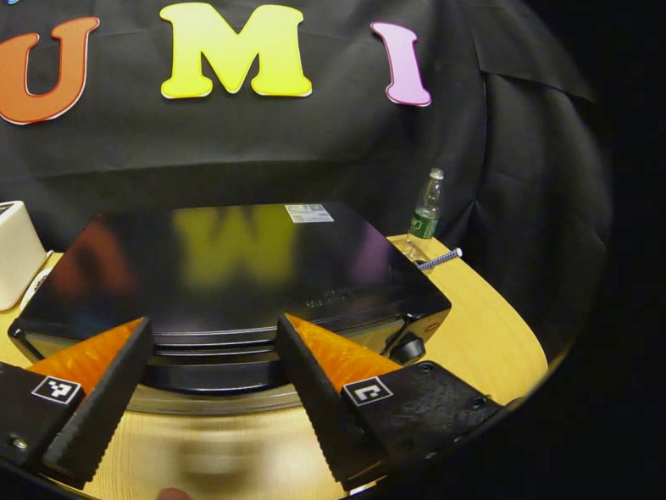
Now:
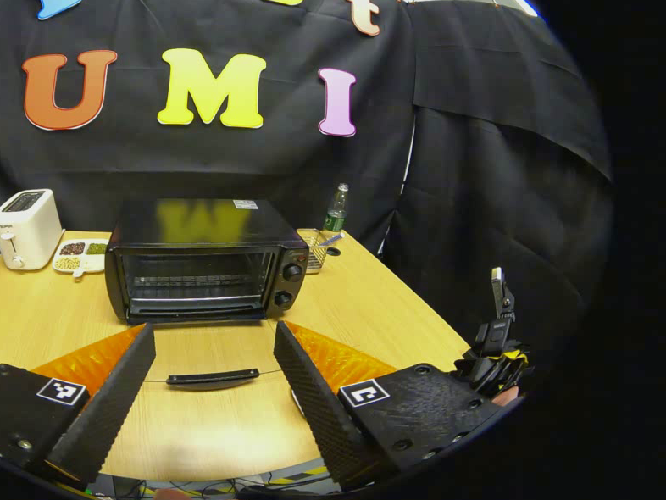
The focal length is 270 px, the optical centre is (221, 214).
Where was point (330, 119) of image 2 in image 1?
[398, 83]
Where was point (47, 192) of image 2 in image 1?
[15, 206]
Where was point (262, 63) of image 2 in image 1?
[297, 15]
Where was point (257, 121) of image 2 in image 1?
[304, 87]
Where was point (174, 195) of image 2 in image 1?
[196, 201]
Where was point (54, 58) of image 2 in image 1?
[25, 39]
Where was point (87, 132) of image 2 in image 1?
[71, 121]
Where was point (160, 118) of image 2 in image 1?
[165, 91]
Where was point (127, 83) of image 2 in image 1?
[116, 52]
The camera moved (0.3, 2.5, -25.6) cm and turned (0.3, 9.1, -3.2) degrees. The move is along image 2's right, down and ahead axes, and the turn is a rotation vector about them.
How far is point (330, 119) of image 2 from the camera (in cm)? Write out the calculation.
Match in image 1: (398, 83)
Lens distortion: too large to triangulate
Depth ≈ 81.7 cm
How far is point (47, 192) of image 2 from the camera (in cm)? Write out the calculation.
Match in image 1: (15, 206)
Lens distortion: too large to triangulate
Depth ≈ 59.9 cm
